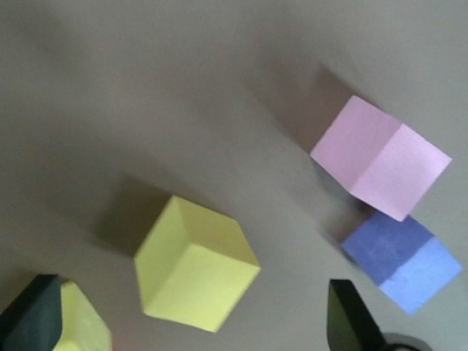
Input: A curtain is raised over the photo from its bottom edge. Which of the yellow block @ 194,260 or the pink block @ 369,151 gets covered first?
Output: The yellow block.
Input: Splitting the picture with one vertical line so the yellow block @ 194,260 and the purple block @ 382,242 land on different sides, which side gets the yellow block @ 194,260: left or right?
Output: Left.
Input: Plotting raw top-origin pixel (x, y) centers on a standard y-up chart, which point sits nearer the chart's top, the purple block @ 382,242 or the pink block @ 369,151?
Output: The purple block.
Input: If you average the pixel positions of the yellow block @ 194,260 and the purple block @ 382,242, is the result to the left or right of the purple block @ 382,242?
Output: Left.
